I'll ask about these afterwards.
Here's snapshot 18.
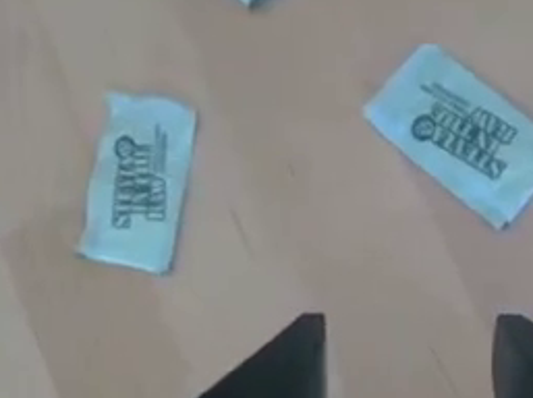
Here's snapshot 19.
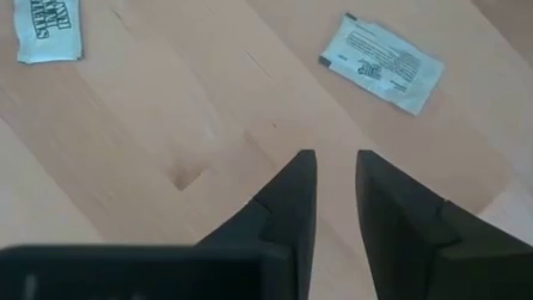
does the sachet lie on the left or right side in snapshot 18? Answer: left
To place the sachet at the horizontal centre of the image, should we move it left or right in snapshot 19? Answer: left
